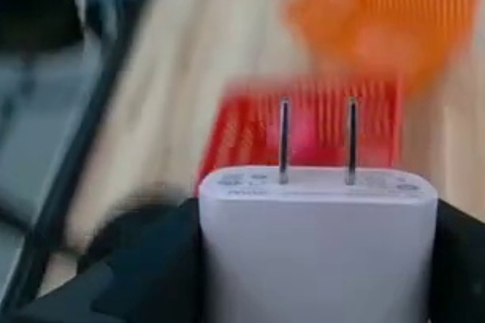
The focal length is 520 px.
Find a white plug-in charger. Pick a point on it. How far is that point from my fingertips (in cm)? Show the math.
Where the fingertips would meet: at (317, 223), depth ≈ 11.0 cm
White plug-in charger: at (314, 279), depth ≈ 8.6 cm
Forward = object depth − fingertip depth = 8.6 − 11.0 = -2.4 cm
Right of the fingertips ≈ -0.3 cm
Down from the fingertips ≈ 0.6 cm
Total distance = √(forward² + right² + down²) = √((-2.4)² + (-0.3)² + 0.6²) = 2.5 cm
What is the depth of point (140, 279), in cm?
6.9
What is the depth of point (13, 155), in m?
1.986
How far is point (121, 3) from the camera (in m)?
0.669
